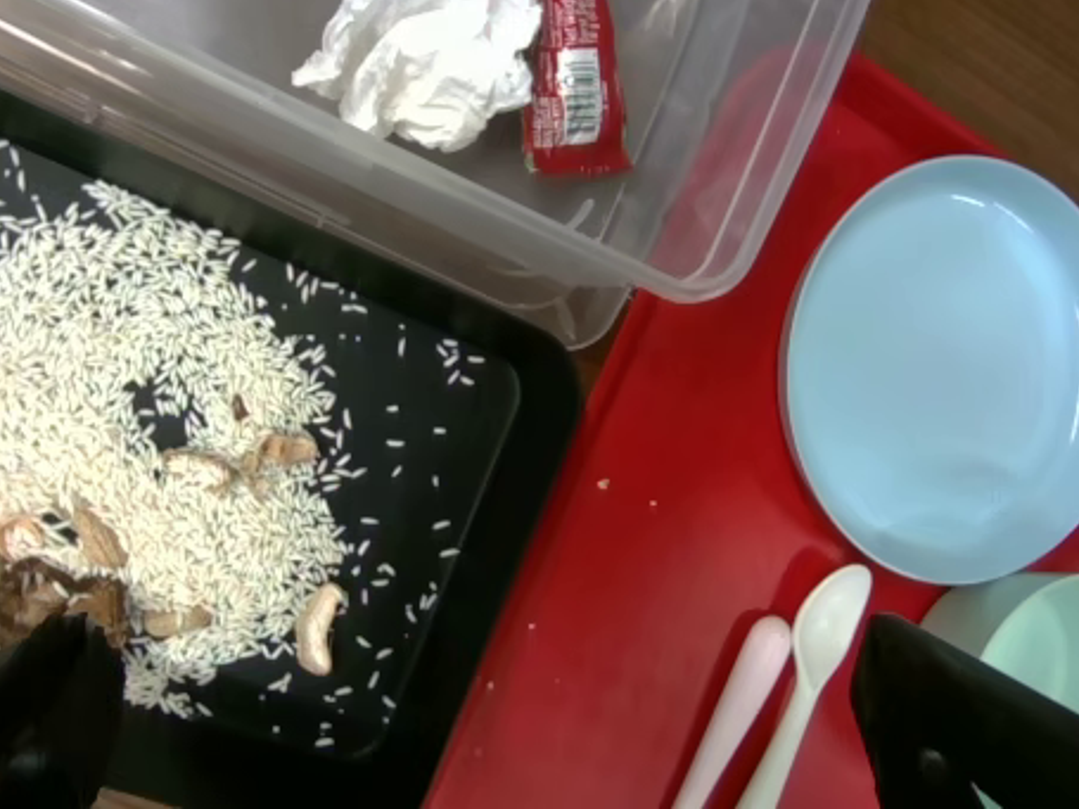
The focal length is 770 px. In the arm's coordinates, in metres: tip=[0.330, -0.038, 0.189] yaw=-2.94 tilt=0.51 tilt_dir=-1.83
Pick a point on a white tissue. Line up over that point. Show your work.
White tissue: at (420, 65)
Going straight down, the gripper lands at: (357, 473)
Gap right in the picture ~ 0.017 m
Gap up in the picture ~ 0.140 m
Picture right, in the arm's axes = (cos(yaw), sin(yaw)) = (cos(-2.94), sin(-2.94)) = (-0.980, -0.200)
Picture up, in the arm's axes = (-sin(yaw), cos(yaw)) = (0.200, -0.980)
Move = gap right * picture right + gap up * picture up = 0.017 * (-0.980, -0.200) + 0.140 * (0.200, -0.980) = (0.011, -0.141) m
Target = tip + move = (0.330, -0.038) + (0.011, -0.141) = (0.341, -0.179) m
Length of the move = sqrt(0.011**2 + (-0.141)**2) = 0.141 m
Lined up already (within 0.02 m)? 0.141 >= 0.02, so no
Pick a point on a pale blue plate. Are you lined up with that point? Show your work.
Pale blue plate: at (956, 390)
Going straight down, the gripper lands at: (357, 473)
Gap right in the picture ~ 0.273 m
Gap up in the picture ~ 0.032 m
Picture right, in the arm's axes = (cos(yaw), sin(yaw)) = (cos(-2.94), sin(-2.94)) = (-0.980, -0.200)
Picture up, in the arm's axes = (-sin(yaw), cos(yaw)) = (0.200, -0.980)
Move = gap right * picture right + gap up * picture up = 0.273 * (-0.980, -0.200) + 0.032 * (0.200, -0.980) = (-0.261, -0.086) m
Target = tip + move = (0.330, -0.038) + (-0.261, -0.086) = (0.069, -0.124) m
Length of the move = sqrt((-0.261)**2 + (-0.086)**2) = 0.275 m
Lined up (within 0.02 m)? 0.275 >= 0.02, so no
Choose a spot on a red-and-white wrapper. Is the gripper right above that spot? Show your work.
Red-and-white wrapper: at (572, 112)
Going straight down, the gripper lands at: (357, 473)
Gap right in the picture ~ 0.074 m
Gap up in the picture ~ 0.132 m
Picture right, in the arm's axes = (cos(yaw), sin(yaw)) = (cos(-2.94), sin(-2.94)) = (-0.980, -0.200)
Picture up, in the arm's axes = (-sin(yaw), cos(yaw)) = (0.200, -0.980)
Move = gap right * picture right + gap up * picture up = 0.074 * (-0.980, -0.200) + 0.132 * (0.200, -0.980) = (-0.046, -0.144) m
Target = tip + move = (0.330, -0.038) + (-0.046, -0.144) = (0.284, -0.182) m
Length of the move = sqrt((-0.046)**2 + (-0.144)**2) = 0.151 m
Lined up (within 0.02 m)? 0.151 >= 0.02, so no
